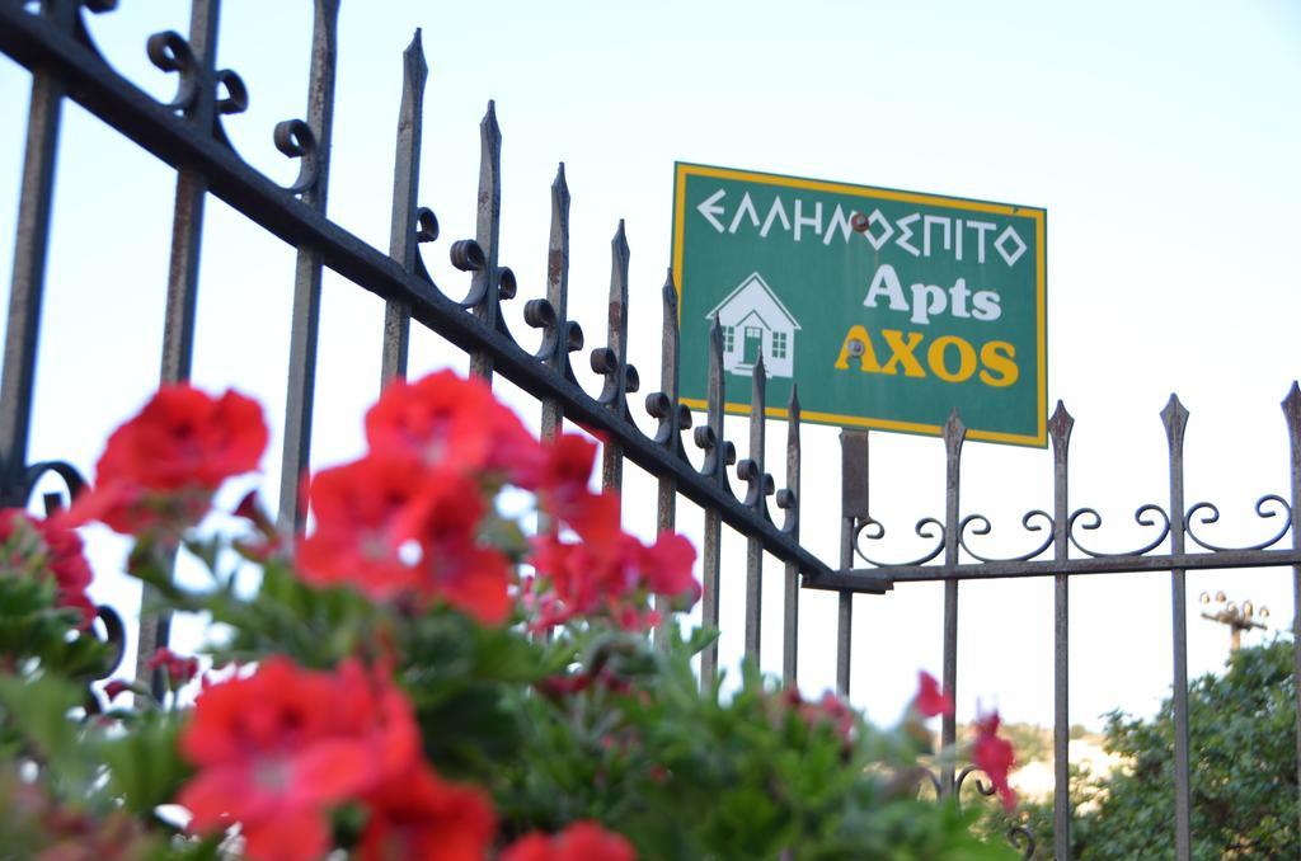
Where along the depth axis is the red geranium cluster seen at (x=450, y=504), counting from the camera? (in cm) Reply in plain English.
In this image, the depth of the red geranium cluster seen at (x=450, y=504) is roughly 60.2 centimeters.
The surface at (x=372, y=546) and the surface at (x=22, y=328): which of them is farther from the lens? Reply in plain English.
Depth comparison of the surface at (x=372, y=546) and the surface at (x=22, y=328): the farther is the surface at (x=22, y=328).
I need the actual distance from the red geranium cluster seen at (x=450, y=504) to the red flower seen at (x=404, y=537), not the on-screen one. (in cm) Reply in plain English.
The distance separating the red geranium cluster seen at (x=450, y=504) and the red flower seen at (x=404, y=537) is roughly 1.4 centimeters.
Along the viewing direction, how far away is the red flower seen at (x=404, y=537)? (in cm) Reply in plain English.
The range from the camera to the red flower seen at (x=404, y=537) is 59.8 centimeters.
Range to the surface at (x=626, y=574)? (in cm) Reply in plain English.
In camera coordinates, the surface at (x=626, y=574) has a depth of 66.7 centimeters.
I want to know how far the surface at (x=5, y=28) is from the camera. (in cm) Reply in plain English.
The camera depth at the surface at (x=5, y=28) is 73.9 centimeters.
